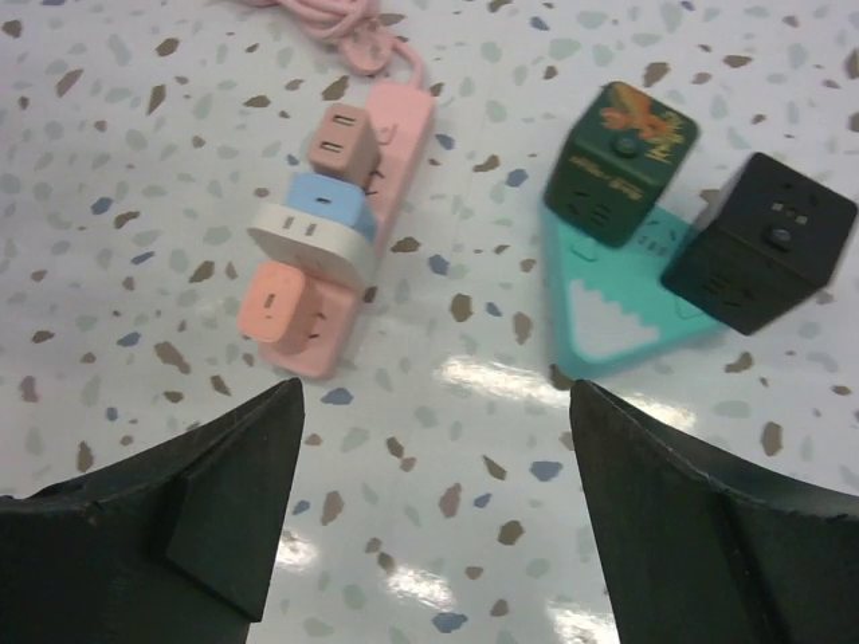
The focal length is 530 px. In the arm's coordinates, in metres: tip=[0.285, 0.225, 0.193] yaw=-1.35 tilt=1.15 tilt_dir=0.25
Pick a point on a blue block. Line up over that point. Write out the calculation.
Blue block: at (320, 195)
Spot straight below the gripper: (457, 439)
Error right in the image: about -0.071 m
Error up in the image: about 0.126 m
Image right, in the arm's axes = (cos(yaw), sin(yaw)) = (cos(-1.35), sin(-1.35)) = (0.219, -0.976)
Image up, in the arm's axes = (-sin(yaw), cos(yaw)) = (0.976, 0.219)
Move = error right * image right + error up * image up = -0.071 * (0.219, -0.976) + 0.126 * (0.976, 0.219) = (0.107, 0.097) m
Goal = tip + move = (0.285, 0.225) + (0.107, 0.097) = (0.392, 0.322) m
Distance to move = sqrt(0.107^2 + 0.097^2) = 0.144 m
Lined up already (within 0.02 m)? 0.144 >= 0.02, so no
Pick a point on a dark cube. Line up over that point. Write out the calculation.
Dark cube: at (761, 248)
Spot straight below the gripper: (457, 439)
Error right in the image: about 0.145 m
Error up in the image: about 0.078 m
Image right, in the arm's axes = (cos(yaw), sin(yaw)) = (cos(-1.35), sin(-1.35)) = (0.219, -0.976)
Image up, in the arm's axes = (-sin(yaw), cos(yaw)) = (0.976, 0.219)
Move = error right * image right + error up * image up = 0.145 * (0.219, -0.976) + 0.078 * (0.976, 0.219) = (0.108, -0.124) m
Goal = tip + move = (0.285, 0.225) + (0.108, -0.124) = (0.393, 0.101) m
Distance to move = sqrt(0.108^2 + (-0.124)^2) = 0.164 m
Lined up already (within 0.02 m)? 0.164 >= 0.02, so no
